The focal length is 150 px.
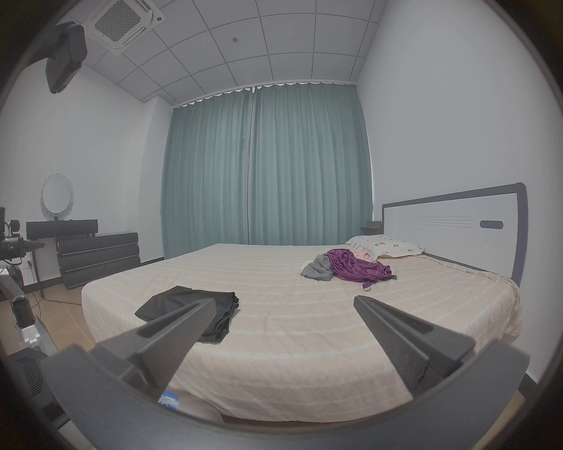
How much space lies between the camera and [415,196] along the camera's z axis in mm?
1040

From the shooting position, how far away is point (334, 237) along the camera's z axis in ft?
6.36

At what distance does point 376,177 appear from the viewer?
172.9 centimetres

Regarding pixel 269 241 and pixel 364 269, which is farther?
pixel 269 241

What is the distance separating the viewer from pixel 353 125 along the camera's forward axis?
182.8 centimetres

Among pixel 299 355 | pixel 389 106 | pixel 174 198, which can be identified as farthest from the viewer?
pixel 174 198

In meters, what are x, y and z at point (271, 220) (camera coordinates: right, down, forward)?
(-0.119, -0.067, 2.008)

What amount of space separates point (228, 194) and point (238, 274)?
1.54 m

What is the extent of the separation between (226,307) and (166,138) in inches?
123.46

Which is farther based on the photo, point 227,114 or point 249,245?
point 227,114

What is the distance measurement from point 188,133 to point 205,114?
0.43 m

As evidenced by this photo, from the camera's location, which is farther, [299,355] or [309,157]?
[309,157]

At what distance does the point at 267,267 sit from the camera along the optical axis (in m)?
0.91

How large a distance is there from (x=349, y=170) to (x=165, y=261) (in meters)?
2.23

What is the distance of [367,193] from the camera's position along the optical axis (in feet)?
6.08

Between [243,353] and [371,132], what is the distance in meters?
2.46

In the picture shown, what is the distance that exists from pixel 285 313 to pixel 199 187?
2.25 meters

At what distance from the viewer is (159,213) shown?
2152 mm

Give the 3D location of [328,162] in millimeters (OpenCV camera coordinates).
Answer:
(631, -841, 1891)

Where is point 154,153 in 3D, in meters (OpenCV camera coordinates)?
(-2.102, -1.196, 1.924)

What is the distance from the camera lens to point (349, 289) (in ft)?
1.86

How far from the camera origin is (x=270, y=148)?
196.5cm

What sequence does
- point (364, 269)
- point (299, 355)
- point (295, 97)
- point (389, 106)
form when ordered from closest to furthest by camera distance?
point (299, 355), point (364, 269), point (389, 106), point (295, 97)
